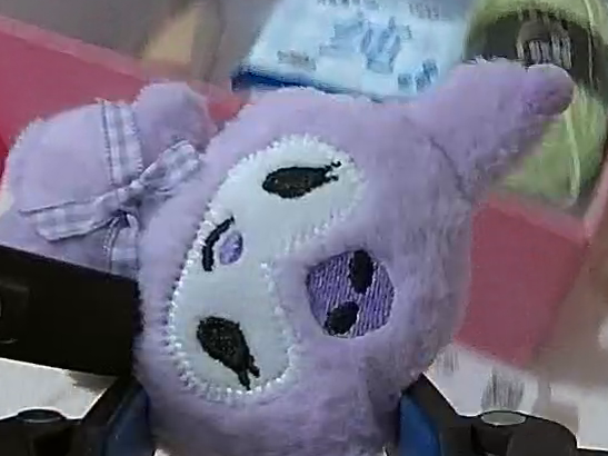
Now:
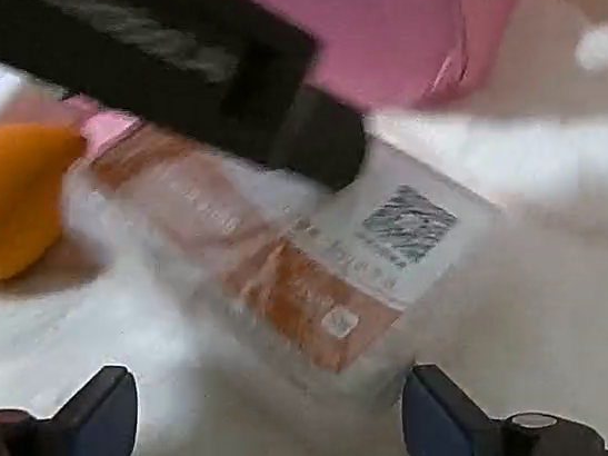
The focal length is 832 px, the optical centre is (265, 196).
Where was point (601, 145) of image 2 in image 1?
[605, 408]
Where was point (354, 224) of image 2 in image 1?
out of view
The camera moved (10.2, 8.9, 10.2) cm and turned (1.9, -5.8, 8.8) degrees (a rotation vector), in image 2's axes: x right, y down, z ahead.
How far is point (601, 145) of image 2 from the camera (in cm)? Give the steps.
Same point in image 1: (605, 408)
Lens distortion: too large to triangulate
Depth ≈ 20.4 cm
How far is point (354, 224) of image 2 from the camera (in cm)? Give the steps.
Same point in image 1: out of view, so can't triangulate
Depth ≈ 14.7 cm
